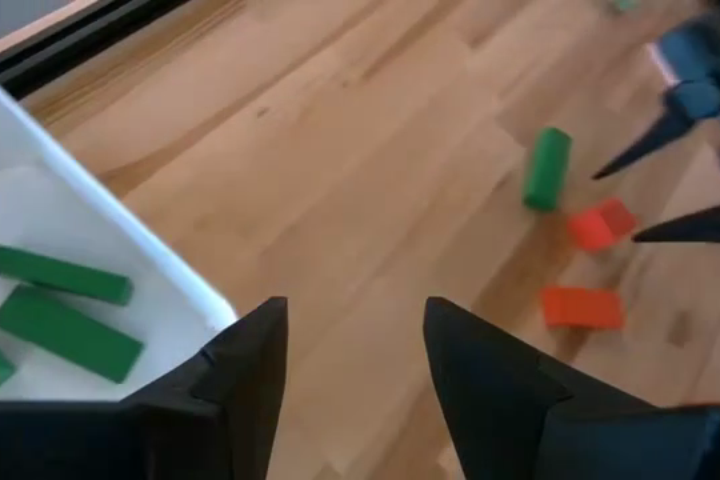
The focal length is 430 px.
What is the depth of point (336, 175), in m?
0.326
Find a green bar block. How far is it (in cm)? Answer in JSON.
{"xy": [42, 271], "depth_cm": 24.0}
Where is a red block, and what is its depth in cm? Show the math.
Location: (602, 226)
Endpoints: (594, 207), (611, 244)
Size in pixels = √((611 − 594)² + (244 − 207)²) = 41 px
Actual size ≈ 3.1 cm
Distance from the camera = focal length × actual size ÷ size in pixels = 430 × 3.1 ÷ 41 = 32.5 cm
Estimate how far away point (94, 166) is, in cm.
28.3
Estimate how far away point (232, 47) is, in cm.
33.6
